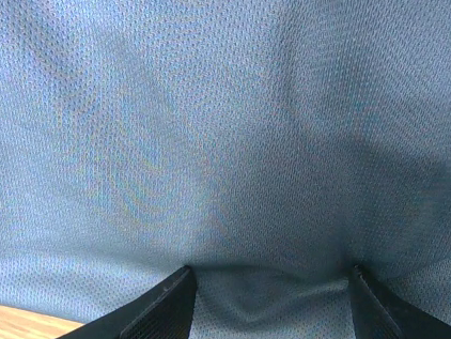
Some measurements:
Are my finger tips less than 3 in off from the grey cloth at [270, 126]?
Yep
